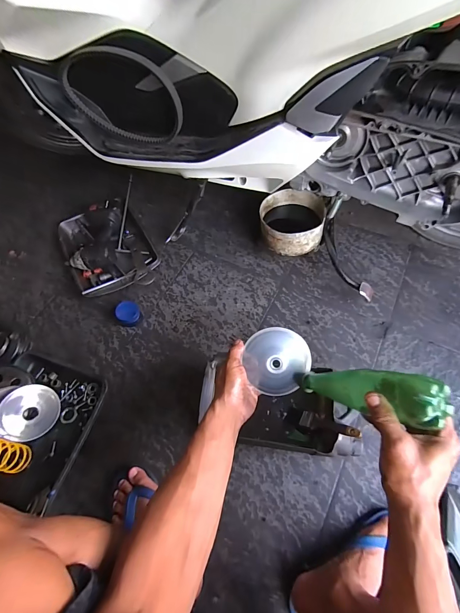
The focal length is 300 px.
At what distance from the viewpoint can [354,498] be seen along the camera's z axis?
60.3cm

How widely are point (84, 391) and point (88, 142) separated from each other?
66.5 cm

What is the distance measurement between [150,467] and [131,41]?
3.101 ft

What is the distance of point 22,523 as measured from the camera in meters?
0.306

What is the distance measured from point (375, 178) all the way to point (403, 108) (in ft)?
0.533

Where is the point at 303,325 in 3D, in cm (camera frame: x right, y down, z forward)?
(19.6, 5.0, 78.8)

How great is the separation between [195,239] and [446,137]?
2.156 ft

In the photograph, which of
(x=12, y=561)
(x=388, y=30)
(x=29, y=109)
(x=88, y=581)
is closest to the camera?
(x=12, y=561)

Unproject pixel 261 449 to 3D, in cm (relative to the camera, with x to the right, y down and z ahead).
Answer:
(7.0, 31.5, 65.3)

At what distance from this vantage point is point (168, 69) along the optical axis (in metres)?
0.651

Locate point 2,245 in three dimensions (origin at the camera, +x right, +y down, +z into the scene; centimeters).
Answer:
(-76.2, -20.6, 99.4)

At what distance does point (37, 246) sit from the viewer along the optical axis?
1.000 m

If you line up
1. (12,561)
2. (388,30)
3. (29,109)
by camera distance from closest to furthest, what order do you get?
(12,561), (388,30), (29,109)

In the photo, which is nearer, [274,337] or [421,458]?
[421,458]

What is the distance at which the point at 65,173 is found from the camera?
3.576ft

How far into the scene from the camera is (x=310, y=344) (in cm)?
76.2

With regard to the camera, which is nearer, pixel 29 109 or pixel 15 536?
pixel 15 536

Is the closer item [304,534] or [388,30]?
[388,30]

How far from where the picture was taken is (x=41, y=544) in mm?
299

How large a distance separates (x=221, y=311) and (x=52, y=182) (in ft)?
2.634

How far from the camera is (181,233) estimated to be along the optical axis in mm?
915

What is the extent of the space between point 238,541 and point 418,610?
1.289 ft

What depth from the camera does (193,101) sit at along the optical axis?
682 millimetres
